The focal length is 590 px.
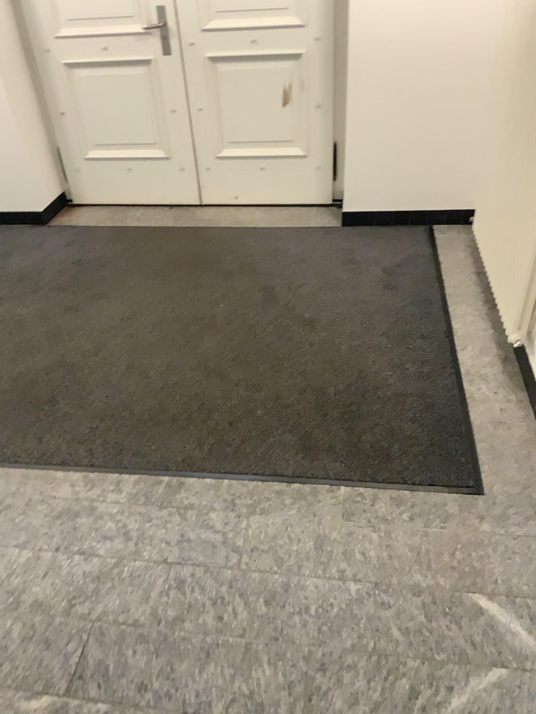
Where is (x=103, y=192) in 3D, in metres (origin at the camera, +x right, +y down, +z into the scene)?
(-1.08, -1.04, 3.93)

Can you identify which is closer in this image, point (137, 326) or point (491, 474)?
point (491, 474)

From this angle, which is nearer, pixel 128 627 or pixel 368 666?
pixel 368 666

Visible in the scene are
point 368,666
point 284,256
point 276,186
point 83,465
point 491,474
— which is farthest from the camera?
point 276,186

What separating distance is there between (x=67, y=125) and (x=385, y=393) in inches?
106

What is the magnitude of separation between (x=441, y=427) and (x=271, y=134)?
7.23ft

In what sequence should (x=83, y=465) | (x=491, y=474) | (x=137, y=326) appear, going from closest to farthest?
1. (x=491, y=474)
2. (x=83, y=465)
3. (x=137, y=326)

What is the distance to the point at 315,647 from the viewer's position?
1557 mm

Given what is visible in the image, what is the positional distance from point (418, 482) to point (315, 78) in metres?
2.41

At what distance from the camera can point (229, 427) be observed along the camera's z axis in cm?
225

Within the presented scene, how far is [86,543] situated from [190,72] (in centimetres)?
271

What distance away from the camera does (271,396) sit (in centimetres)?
237

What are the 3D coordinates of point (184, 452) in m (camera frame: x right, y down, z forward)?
(-0.30, 0.37, 2.15)

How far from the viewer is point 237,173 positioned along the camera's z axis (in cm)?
375

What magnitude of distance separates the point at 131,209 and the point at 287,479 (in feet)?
8.28

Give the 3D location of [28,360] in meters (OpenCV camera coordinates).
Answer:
(-1.07, 0.05, 2.66)

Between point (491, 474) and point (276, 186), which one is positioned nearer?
point (491, 474)

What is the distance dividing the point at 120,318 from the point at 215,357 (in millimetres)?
596

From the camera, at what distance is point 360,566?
1.74 metres

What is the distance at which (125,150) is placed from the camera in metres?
3.74

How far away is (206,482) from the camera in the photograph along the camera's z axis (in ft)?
6.66

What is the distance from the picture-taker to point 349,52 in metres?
3.00

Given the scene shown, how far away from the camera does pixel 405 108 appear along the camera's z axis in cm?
312
